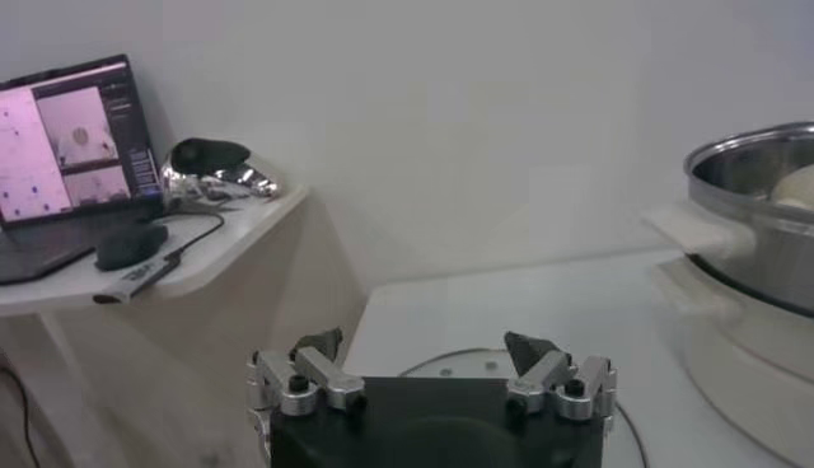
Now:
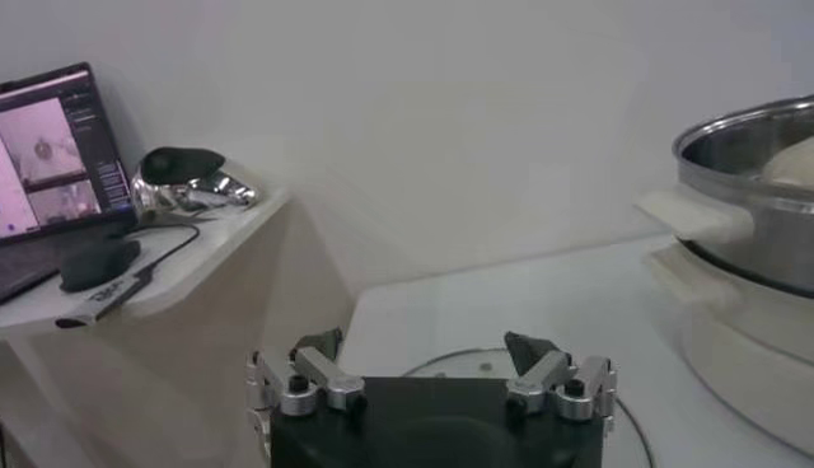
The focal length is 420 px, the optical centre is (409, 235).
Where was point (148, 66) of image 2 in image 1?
[182, 60]
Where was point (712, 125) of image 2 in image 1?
[724, 144]
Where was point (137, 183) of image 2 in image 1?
[167, 171]
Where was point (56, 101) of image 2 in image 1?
[95, 89]
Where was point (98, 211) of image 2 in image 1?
[128, 196]
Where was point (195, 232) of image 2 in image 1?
[219, 221]
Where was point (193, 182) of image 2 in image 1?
[219, 173]
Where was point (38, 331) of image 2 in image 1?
[73, 305]
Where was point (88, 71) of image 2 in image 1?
[126, 63]
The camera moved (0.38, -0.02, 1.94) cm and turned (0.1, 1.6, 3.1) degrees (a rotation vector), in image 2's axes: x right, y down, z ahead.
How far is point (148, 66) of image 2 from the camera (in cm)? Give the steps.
Match in image 1: (182, 60)
Lens distortion: small
Without the rotation = (182, 60) rotated by (-0.1, -1.6, -3.1) degrees = (157, 71)
Parallax in x = 157 − 148 = 9 px, too small to triangulate
Estimated depth ≈ 62.5 cm
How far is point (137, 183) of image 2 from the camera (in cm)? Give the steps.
Match in image 1: (167, 171)
Lens distortion: small
Without the rotation = (167, 171) rotated by (-0.1, -1.6, -3.1) degrees = (148, 184)
Parallax in x = 148 − 137 = 11 px
Pixels from centre = 148 − 409 = -261 px
Depth = (focal length × move right − pixels from centre × move ahead) / parallax = (420 × 0.38 − (-261) × 1.94) / 11 = (159.6 − (-506.34)) / 11 = 665.94 / 11 = 60.5 cm
